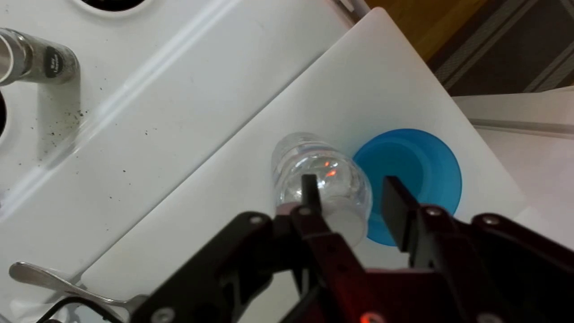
Operator: What's the distance from my viewpoint to the spot at pixel (184,104)? Reply in plain English.
Robot: Looks like 0.350 m.
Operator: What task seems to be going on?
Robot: grasping or moving a clear container
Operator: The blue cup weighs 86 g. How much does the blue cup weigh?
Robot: 86 g
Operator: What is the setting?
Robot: It is a white kitchen counter beside a white stovetop.
Operator: If I'm looking through this camera, how far away is the spot at (385,76)? Reply in plain English.
Robot: It's roughly 0.353 m from the lens.
Operator: Given the spot at pixel (458,30) and the spot at pixel (412,57), return the one closer to the camera. Reply in plain English.
Robot: The nearer one is the spot at pixel (412,57).
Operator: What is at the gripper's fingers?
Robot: a clear, bottle-like object
Operator: camera to the spot at pixel (362,290) longer than camera to the spot at pixel (29,128)? Return a boolean.
Robot: False
